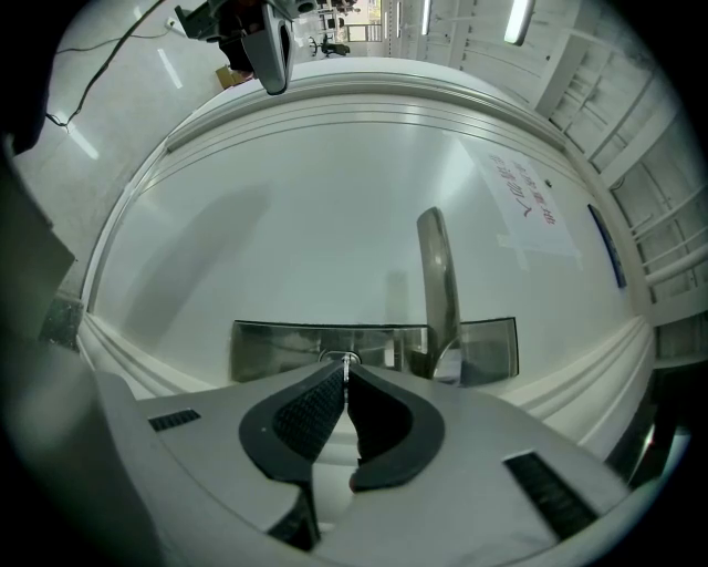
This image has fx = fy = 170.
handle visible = yes
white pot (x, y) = no white pot in this image
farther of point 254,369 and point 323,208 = point 323,208
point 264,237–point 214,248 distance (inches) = 3.7
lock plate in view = yes
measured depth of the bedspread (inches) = not in view
